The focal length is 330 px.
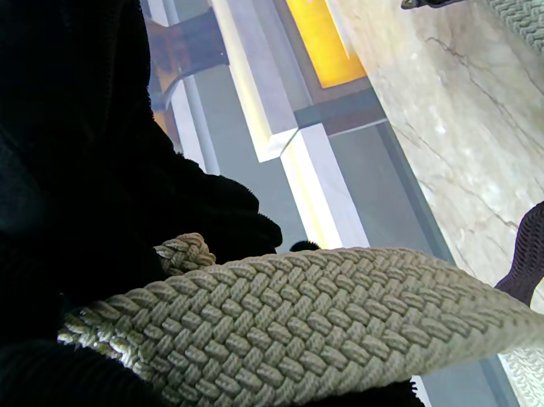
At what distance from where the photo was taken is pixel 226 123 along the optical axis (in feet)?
1.607

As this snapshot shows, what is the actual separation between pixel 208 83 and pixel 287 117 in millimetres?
137

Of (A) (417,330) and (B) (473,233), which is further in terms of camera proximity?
(B) (473,233)

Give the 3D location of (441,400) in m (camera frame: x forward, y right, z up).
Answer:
(0.378, 0.184, -0.216)

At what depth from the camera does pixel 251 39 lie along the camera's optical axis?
0.532 m

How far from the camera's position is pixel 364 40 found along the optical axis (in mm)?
468

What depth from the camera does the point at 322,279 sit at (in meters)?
0.077

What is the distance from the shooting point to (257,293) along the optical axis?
72 mm

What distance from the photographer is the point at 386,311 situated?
0.072 metres

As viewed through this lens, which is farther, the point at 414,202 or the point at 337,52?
the point at 337,52

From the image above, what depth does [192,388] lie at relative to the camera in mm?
63

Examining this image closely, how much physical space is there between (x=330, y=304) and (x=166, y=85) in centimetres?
52.2

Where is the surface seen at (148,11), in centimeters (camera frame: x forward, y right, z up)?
(56.7, -21.6, 33.3)

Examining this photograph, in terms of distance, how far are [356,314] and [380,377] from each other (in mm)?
12

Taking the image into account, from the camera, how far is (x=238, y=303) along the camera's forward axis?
71 mm

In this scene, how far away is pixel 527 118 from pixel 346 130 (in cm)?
26.3

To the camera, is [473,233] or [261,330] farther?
[473,233]

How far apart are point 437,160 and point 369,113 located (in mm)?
145

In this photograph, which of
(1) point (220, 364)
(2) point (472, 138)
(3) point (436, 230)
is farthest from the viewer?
(3) point (436, 230)

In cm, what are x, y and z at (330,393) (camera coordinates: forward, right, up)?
(6.5, 1.1, -3.7)

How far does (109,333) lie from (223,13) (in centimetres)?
59.4

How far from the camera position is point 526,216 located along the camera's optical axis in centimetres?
20.9

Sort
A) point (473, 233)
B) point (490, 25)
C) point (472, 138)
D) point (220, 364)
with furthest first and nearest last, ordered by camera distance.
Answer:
1. point (473, 233)
2. point (472, 138)
3. point (490, 25)
4. point (220, 364)
